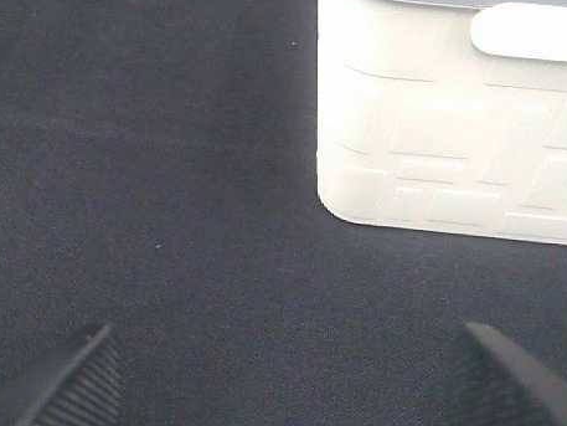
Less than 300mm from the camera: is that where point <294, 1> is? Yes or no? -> No.
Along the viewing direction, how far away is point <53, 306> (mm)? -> Approximately 393mm.
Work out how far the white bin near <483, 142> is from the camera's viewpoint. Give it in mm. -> Approximately 349mm.
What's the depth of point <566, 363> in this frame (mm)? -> Approximately 373mm.
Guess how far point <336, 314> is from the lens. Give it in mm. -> Approximately 392mm.
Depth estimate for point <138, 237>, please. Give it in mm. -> Approximately 424mm.
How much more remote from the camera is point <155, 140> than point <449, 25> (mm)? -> Approximately 191mm.
